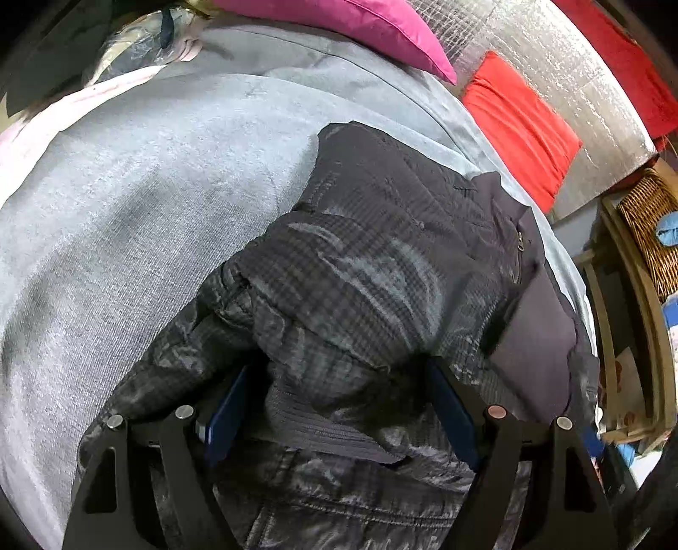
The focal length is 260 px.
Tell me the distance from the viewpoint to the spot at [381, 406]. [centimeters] about 9.3 centimeters
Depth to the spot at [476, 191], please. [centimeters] about 25.9 centimeters
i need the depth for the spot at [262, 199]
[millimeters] about 162 millimeters
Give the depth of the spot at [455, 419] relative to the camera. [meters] about 0.075 meters
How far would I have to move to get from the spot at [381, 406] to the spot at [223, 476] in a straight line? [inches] about 3.0 inches
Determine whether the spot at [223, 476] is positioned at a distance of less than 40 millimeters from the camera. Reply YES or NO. NO
